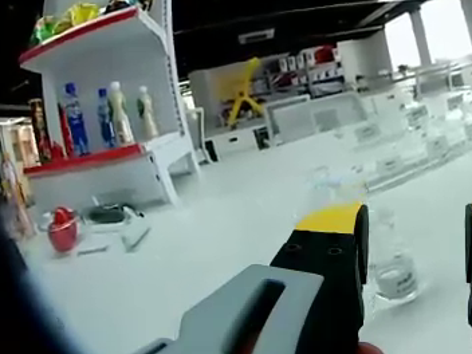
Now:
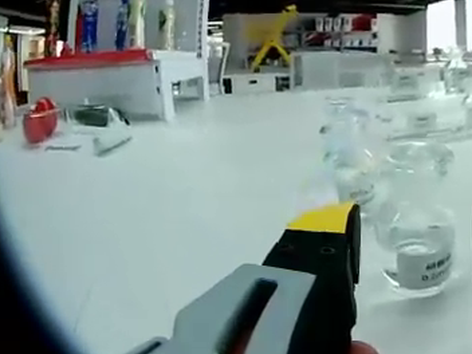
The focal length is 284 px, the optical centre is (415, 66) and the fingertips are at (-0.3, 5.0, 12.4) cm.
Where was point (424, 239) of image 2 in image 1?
[394, 265]
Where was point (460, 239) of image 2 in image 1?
[419, 260]
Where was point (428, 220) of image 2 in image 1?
[394, 252]
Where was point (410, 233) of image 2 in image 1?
[383, 264]
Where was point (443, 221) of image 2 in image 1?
[403, 253]
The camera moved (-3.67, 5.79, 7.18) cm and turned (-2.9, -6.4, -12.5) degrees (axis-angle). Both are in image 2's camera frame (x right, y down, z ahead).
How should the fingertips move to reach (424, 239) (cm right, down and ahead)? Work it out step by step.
Match in image 1: (394, 265)
Lens distortion: too large to triangulate
Depth by eye ≈ 13.0 cm
Right of the camera ≈ 0.5 cm
Down from the camera ≈ 9.1 cm
Offset = (right, down, depth) - fingertips = (0.5, 9.1, 13.0) - (-0.3, 5.0, 12.4) = (0.8, 4.1, 0.6) cm
Between the fingers? no
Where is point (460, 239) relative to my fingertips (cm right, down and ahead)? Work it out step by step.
Match in image 1: (419, 260)
Lens distortion: too large to triangulate
Depth by eye ≈ 18.9 cm
Right of the camera ≈ 3.5 cm
Down from the camera ≈ 13.4 cm
Offset = (right, down, depth) - fingertips = (3.5, 13.4, 18.9) - (-0.3, 5.0, 12.4) = (3.8, 8.4, 6.5) cm
Between the fingers? no
